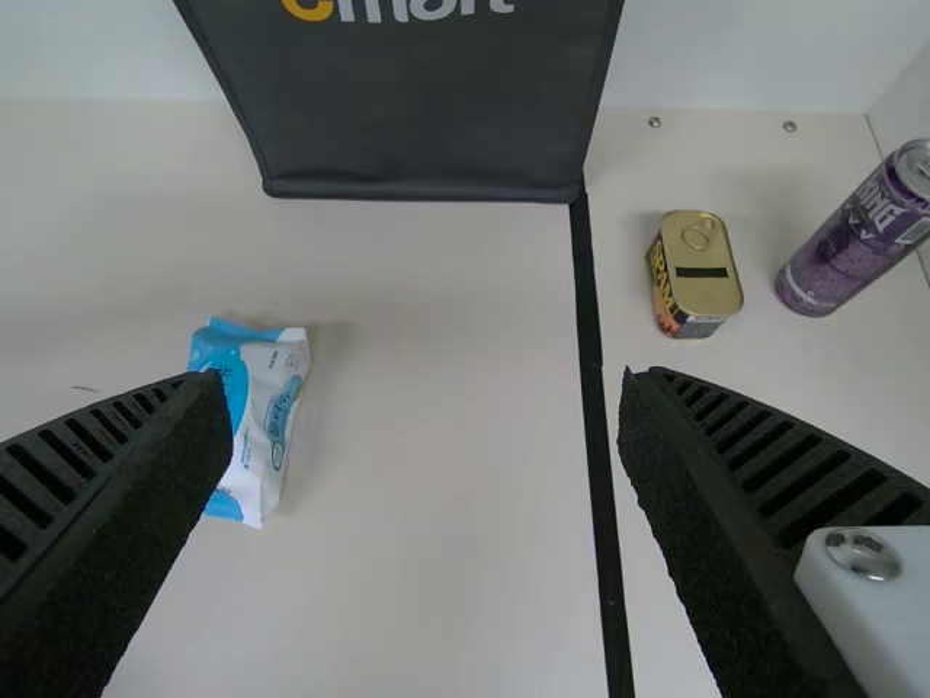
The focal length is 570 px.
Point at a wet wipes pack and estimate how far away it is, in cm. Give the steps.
Location: (263, 364)
Endpoints: (223, 517), (254, 331)
Size in the image = sqrt((254 - 223)^2 + (517 - 331)^2) = 189 px
Physical size ≈ 13.8 cm
Depth = focal length * physical size / size in the image = 570 * 13.8 / 189 = 41.6 cm
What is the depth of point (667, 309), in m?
0.466
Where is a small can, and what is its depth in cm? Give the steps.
Location: (689, 258)
Endpoints: (680, 211), (705, 337)
Size in the image = sqrt((705 - 680)^2 + (337 - 211)^2) = 128 px
Physical size ≈ 10.9 cm
Depth = focal length * physical size / size in the image = 570 * 10.9 / 128 = 48.5 cm
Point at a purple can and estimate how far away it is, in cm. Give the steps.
Location: (879, 224)
Endpoints: (841, 206), (897, 262)
Size in the image = sqrt((897 - 841)^2 + (262 - 206)^2) = 79 px
Physical size ≈ 5.5 cm
Depth = focal length * physical size / size in the image = 570 * 5.5 / 79 = 39.7 cm
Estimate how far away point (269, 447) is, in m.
0.404
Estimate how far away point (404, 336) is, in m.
0.478
